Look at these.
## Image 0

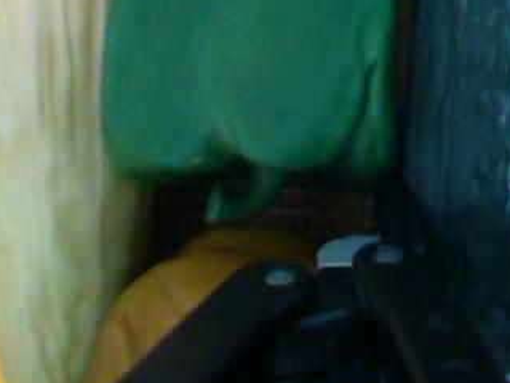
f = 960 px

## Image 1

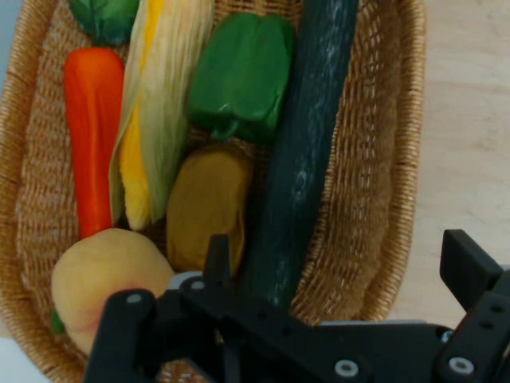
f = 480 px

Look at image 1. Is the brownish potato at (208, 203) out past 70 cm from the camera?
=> nope
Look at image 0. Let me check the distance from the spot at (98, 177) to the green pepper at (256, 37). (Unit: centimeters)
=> 5
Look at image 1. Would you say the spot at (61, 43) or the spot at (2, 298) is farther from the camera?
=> spot at (61, 43)
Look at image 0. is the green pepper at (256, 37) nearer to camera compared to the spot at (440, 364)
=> nope
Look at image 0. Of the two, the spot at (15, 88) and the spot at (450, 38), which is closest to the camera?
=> spot at (450, 38)
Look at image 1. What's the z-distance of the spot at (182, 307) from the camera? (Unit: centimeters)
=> 13
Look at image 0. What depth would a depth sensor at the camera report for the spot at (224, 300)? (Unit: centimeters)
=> 14
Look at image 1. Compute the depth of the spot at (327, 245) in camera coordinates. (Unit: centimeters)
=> 34
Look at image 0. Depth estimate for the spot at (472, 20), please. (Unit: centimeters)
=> 16
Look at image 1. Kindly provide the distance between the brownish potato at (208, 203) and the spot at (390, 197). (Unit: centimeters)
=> 11
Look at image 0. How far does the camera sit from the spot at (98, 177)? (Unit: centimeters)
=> 21
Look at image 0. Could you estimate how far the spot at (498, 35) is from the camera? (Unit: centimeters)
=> 16
